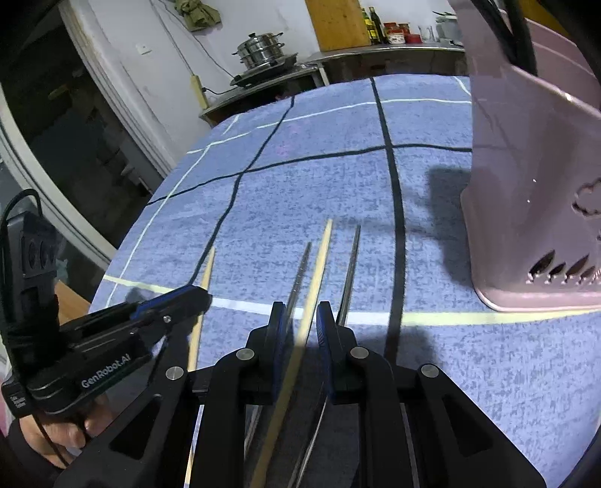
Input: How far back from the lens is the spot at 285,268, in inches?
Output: It's 6.1 inches away.
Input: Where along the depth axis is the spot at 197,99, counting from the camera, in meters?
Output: It's 1.034 meters away.
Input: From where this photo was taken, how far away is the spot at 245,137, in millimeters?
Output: Around 350 millimeters.
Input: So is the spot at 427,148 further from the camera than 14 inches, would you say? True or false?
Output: false
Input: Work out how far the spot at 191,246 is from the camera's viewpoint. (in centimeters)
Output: 21.4 centimeters or so.
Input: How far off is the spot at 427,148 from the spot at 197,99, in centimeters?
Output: Around 137.3 centimeters.
